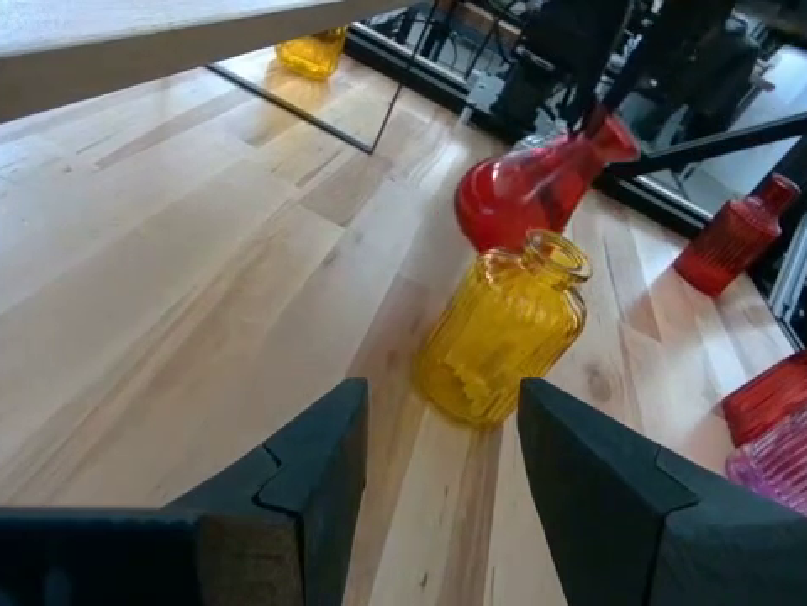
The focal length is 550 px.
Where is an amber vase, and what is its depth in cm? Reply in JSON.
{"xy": [511, 322], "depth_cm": 24.9}
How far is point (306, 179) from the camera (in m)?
0.402
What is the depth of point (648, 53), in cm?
27.0
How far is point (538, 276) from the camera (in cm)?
24.9
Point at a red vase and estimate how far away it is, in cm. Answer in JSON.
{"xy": [520, 192], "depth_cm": 30.0}
